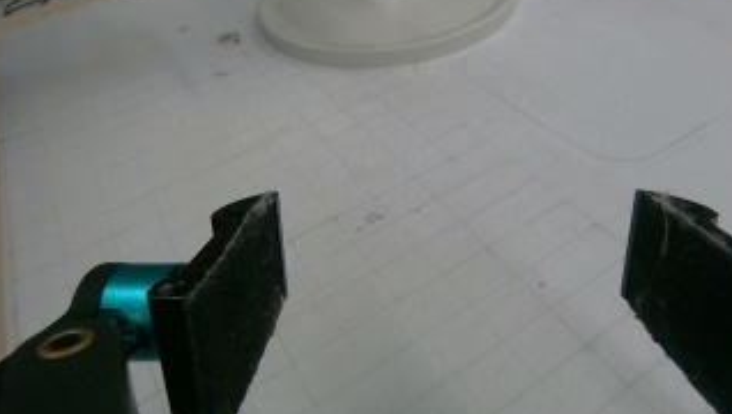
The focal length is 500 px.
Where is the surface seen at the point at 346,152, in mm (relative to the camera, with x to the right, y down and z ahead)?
(-10, -30, 277)

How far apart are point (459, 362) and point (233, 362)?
11.9cm

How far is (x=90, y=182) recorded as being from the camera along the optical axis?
0.292 meters

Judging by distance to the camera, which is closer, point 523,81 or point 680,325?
point 680,325

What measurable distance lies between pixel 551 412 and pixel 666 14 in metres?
0.307

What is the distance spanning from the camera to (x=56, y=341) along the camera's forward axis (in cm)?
6.7

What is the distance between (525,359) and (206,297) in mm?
139

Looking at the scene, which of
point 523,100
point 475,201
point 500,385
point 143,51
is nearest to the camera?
point 500,385

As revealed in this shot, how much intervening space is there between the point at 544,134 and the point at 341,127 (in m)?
0.115

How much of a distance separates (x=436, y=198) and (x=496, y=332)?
0.251 feet

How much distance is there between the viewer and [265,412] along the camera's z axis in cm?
18.1

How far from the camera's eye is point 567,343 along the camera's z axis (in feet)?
0.587

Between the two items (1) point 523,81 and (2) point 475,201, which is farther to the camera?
(1) point 523,81

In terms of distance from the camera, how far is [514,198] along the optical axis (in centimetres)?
23.4

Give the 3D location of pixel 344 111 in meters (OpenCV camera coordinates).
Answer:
(-0.013, -0.058, 0.305)

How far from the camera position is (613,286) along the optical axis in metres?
0.192

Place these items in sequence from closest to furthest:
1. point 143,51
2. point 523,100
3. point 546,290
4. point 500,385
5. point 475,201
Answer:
point 500,385 < point 546,290 < point 475,201 < point 523,100 < point 143,51

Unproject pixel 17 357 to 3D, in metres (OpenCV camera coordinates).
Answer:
(-0.042, 0.018, 0.063)

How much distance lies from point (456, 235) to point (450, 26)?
183 millimetres

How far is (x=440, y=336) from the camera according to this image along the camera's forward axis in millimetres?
190

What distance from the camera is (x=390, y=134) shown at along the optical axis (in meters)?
0.283

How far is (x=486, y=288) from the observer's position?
20.1 centimetres

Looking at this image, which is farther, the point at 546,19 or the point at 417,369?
the point at 546,19
